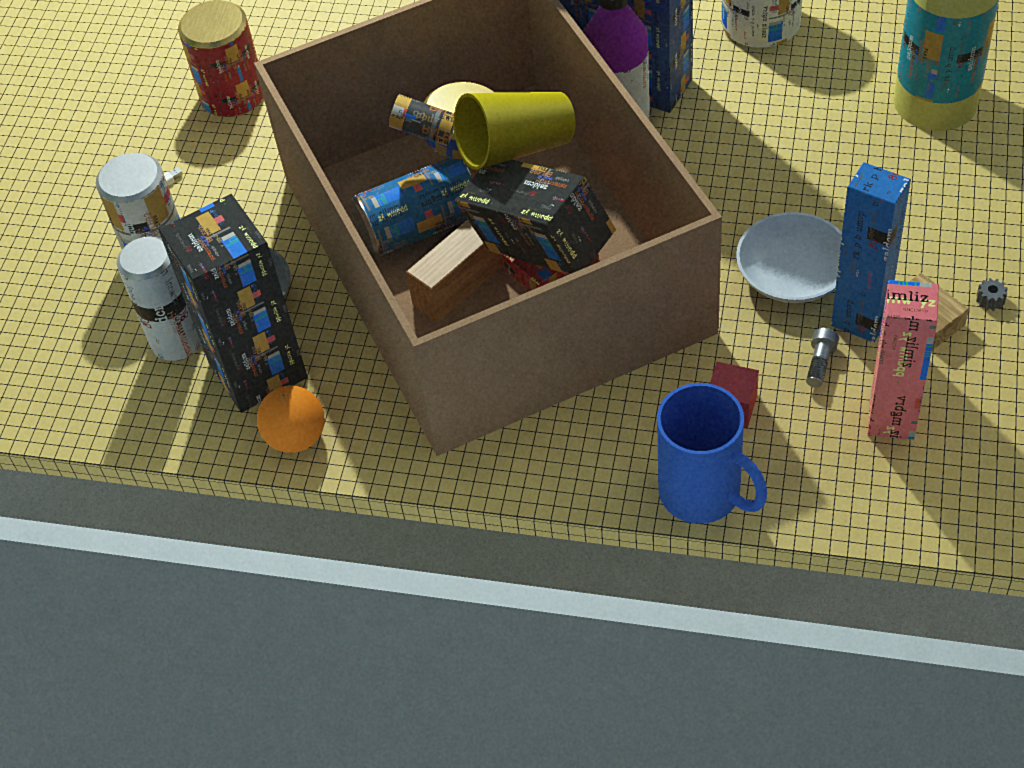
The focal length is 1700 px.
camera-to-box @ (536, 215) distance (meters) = 1.54
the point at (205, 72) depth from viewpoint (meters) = 1.81
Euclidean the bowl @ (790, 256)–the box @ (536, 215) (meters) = 0.29
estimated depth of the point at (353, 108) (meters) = 1.76
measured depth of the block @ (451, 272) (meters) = 1.64
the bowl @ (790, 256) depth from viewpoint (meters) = 1.69
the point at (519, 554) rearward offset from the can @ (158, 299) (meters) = 0.84
